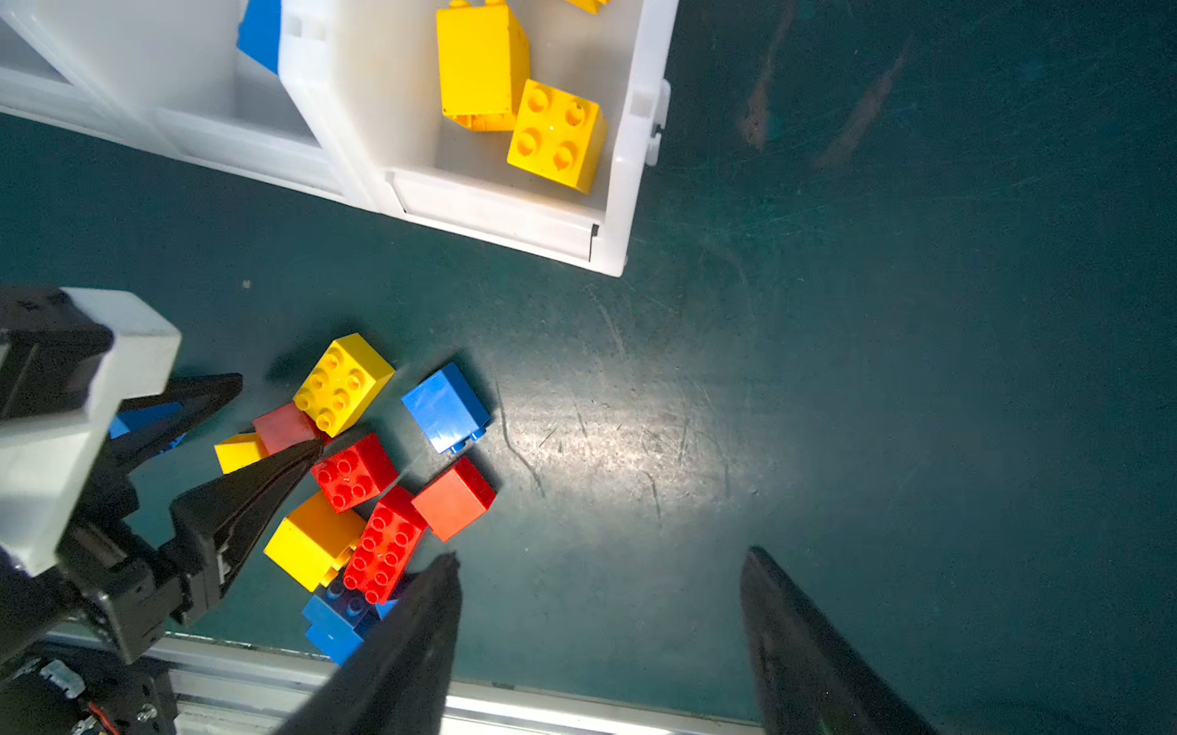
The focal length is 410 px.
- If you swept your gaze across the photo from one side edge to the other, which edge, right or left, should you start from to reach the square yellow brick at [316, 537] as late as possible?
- right
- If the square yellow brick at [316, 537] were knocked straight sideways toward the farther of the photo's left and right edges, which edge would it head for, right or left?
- right
